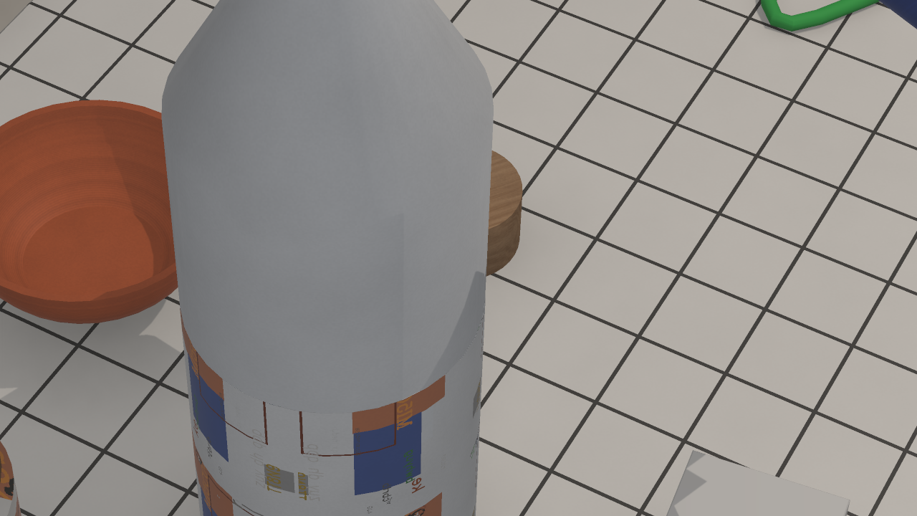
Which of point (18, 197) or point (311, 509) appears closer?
point (311, 509)

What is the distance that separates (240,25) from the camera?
624 mm

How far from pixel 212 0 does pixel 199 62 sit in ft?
1.278

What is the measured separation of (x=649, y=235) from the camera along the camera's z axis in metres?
0.944

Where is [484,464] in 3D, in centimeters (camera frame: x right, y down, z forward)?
(0.9, 7.2, 87.1)

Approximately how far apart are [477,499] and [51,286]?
18.1cm

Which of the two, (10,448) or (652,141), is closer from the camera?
(10,448)

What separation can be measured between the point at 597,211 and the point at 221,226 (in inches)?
12.89

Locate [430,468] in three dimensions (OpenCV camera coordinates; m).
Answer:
(-0.008, 0.061, 0.727)

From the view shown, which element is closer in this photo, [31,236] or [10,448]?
[10,448]

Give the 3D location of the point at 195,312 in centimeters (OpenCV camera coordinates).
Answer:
(-7.3, 1.5, 68.8)

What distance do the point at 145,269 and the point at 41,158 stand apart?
0.059m

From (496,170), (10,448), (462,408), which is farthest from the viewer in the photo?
(496,170)

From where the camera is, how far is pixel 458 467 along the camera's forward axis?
0.743 metres

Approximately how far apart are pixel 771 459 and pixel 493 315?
0.116m

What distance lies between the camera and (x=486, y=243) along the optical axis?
696mm

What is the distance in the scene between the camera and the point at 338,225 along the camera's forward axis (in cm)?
63.2

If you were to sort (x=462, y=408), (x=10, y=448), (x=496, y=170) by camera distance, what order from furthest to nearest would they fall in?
1. (x=496, y=170)
2. (x=10, y=448)
3. (x=462, y=408)

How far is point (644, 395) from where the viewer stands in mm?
893

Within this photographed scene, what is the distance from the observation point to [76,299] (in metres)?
0.868

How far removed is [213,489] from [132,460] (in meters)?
0.127

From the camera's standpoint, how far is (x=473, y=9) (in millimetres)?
1024

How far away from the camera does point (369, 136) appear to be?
24.61 inches
